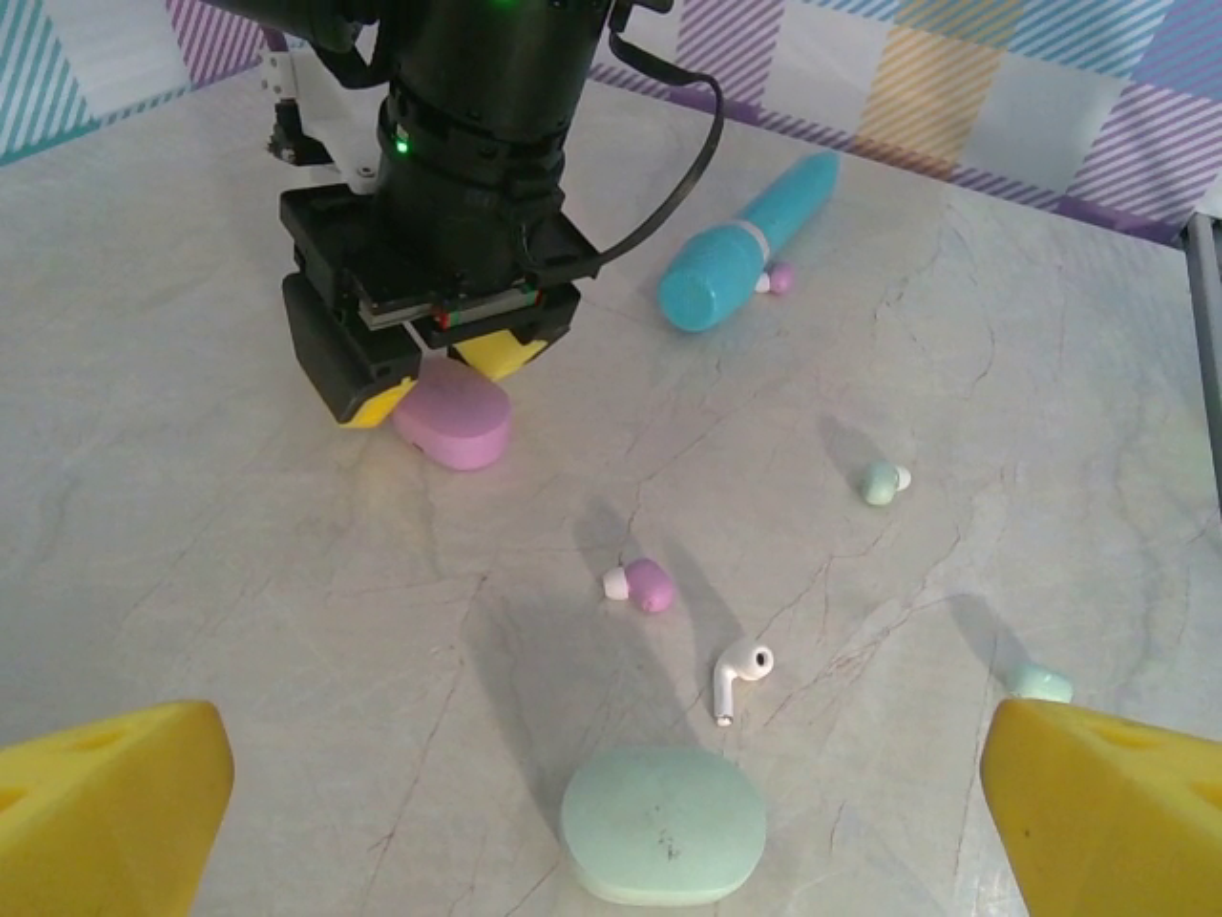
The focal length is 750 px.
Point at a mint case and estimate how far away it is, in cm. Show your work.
Location: (661, 826)
Edges: (560, 827), (766, 827)
Size in pixels = 766 - 560 = 206 px
Real size ≈ 5.9 cm
Distance = focal length · real size / size in pixels = 750 · 5.9 / 206 = 21.5 cm
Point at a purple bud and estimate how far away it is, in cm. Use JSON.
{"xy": [642, 587], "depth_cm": 28.2}
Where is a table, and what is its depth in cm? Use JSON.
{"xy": [230, 574], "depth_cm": 28.2}
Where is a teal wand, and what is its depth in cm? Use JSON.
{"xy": [745, 247], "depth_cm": 39.7}
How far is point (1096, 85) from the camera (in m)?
0.55
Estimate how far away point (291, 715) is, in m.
0.25
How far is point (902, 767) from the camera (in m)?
0.25
